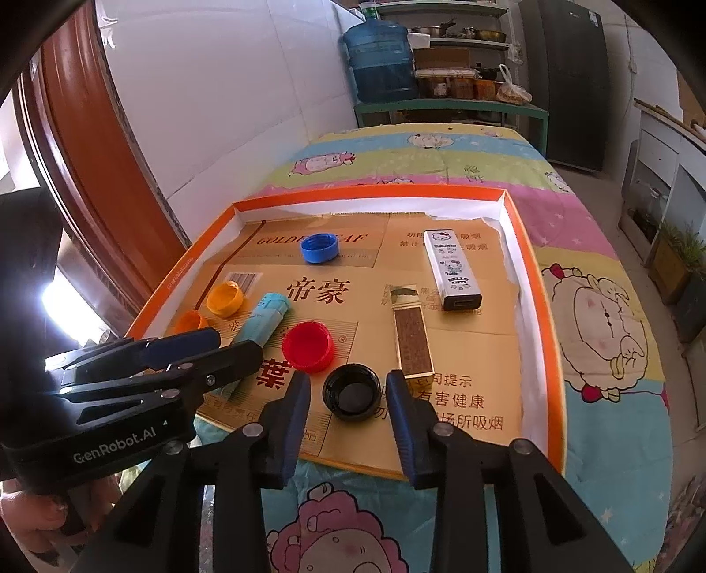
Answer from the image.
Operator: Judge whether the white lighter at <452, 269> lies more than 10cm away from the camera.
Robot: Yes.
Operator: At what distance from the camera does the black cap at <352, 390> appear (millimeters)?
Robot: 141mm.
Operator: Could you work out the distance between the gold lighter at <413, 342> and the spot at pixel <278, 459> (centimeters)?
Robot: 9.0cm.
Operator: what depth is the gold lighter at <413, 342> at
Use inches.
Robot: 5.4in.
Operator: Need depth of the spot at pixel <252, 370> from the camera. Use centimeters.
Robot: 13.9cm.
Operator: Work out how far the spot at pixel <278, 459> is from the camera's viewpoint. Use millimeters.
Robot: 67mm.
